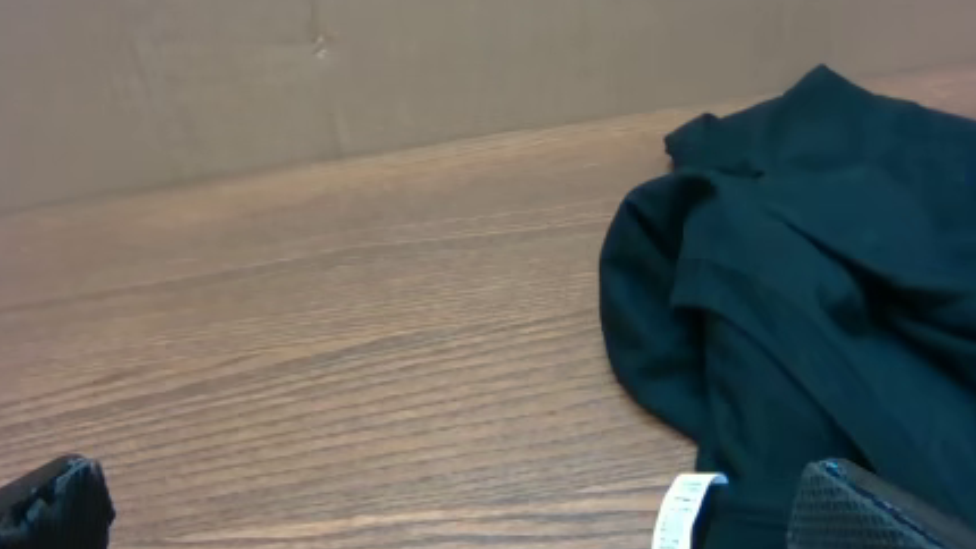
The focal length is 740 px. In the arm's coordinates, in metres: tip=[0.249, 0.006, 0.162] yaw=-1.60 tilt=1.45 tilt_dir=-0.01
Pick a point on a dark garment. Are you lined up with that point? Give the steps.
Dark garment: at (893, 273)
Going straight down, the gripper lands: below the image
Gap right in the image ≈ 0.172 m
Gap up in the image ≈ 0.198 m
Image right, in the arm's axes = (cos(yaw), sin(yaw)) = (cos(-1.60), sin(-1.60)) = (-0.029, -1.000)
Image up, in the arm's axes = (-sin(yaw), cos(yaw)) = (1.000, -0.029)
Move = gap right × image right + gap up × image up = 0.172 × (-0.029, -1.000) + 0.198 × (1.000, -0.029) = (0.193, -0.178) m
New position = tip + move = (0.249, 0.006) + (0.193, -0.178) = (0.442, -0.172) m
Length of the move = √(0.193² + (-0.178)²) = 0.263 m
Lined up (within 0.02 m)? 0.263 ≥ 0.02, so no
